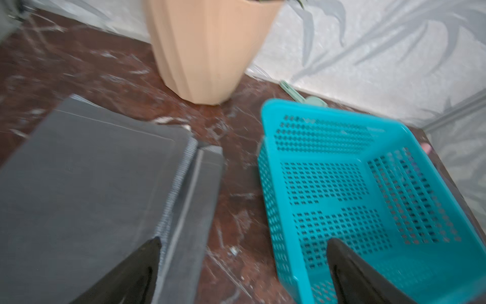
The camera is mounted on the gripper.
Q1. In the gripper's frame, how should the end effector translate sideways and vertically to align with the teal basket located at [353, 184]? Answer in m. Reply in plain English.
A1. It's 0.247 m to the right and 0.144 m down.

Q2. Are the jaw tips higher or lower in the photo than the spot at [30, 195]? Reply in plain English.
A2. The jaw tips are lower in the photo.

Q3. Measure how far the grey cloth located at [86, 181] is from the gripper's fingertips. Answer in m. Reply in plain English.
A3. Roughly 0.216 m.

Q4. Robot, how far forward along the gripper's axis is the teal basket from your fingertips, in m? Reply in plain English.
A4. Close to 0.241 m.

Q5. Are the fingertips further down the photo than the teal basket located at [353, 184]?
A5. Yes.

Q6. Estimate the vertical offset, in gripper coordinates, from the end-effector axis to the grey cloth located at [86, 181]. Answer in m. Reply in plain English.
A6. The TCP, moving up or down in the tool frame to center on the grey cloth located at [86, 181], needs to go 0.034 m down.

